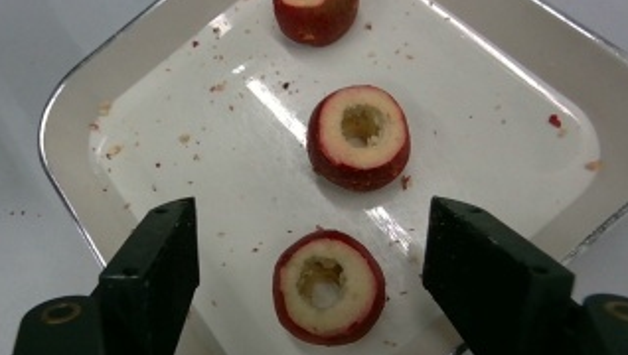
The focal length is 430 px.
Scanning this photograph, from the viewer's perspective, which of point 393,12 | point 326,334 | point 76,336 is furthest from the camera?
point 393,12

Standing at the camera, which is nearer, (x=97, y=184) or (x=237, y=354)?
(x=237, y=354)

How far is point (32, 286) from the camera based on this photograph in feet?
0.471

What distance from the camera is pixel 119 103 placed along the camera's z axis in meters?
0.162

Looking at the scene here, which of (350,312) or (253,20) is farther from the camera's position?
(253,20)

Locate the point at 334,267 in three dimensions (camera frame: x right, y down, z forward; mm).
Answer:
(5, 25, 117)

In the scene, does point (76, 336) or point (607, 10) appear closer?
point (76, 336)

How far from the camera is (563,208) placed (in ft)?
0.420

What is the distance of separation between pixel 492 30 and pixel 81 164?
0.489 ft

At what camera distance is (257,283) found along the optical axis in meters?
0.132

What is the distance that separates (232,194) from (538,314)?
9.9cm

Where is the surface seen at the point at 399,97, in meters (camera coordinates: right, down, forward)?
(0.028, -0.026, 0.147)

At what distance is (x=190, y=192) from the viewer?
0.475 ft

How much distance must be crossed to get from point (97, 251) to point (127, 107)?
2.42 inches

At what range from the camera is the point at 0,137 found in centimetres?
16.8

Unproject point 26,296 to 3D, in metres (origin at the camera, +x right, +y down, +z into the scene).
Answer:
(-0.103, 0.043, 0.142)

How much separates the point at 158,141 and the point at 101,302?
0.328ft

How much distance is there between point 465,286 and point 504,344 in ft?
0.045

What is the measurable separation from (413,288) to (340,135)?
4.9 cm

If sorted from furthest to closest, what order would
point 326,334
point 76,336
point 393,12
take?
point 393,12 > point 326,334 > point 76,336

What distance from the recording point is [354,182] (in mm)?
124

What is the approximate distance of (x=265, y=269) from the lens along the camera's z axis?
13.3cm

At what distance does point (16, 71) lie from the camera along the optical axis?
0.586 feet
